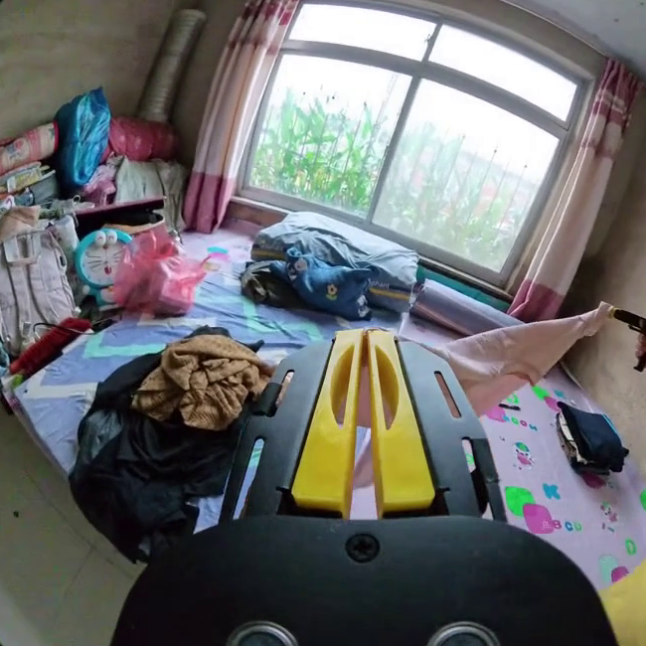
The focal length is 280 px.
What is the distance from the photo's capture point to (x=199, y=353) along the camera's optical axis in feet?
2.530

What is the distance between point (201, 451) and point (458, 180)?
2490 mm

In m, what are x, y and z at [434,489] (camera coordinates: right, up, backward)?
(0.026, -0.042, -0.058)

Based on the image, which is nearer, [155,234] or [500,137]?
[155,234]

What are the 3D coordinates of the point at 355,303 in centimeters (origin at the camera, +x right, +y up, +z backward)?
(16.8, 10.3, -146.4)

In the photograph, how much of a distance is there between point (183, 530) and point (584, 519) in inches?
59.72

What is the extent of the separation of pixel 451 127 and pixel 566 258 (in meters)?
1.417

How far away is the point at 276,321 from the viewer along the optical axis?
1328 mm

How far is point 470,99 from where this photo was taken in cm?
163.0

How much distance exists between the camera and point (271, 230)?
5.985ft

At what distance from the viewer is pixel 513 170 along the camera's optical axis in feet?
5.862

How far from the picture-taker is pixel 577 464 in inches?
34.70

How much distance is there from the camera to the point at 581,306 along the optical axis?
169.1 cm

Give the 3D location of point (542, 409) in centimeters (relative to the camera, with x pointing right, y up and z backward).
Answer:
(123.9, -50.3, -121.8)

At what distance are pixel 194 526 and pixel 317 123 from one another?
273.5 cm

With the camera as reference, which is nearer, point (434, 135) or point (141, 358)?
point (141, 358)

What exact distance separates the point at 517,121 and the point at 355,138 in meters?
1.398

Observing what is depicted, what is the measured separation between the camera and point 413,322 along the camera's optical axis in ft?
5.706

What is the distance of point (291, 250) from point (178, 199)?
148.6cm

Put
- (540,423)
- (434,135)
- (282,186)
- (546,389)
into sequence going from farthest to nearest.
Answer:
(282,186), (434,135), (546,389), (540,423)

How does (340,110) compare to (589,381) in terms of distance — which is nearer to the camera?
(589,381)

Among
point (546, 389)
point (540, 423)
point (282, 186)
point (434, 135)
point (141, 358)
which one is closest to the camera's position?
point (141, 358)

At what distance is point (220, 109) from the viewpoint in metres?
1.848
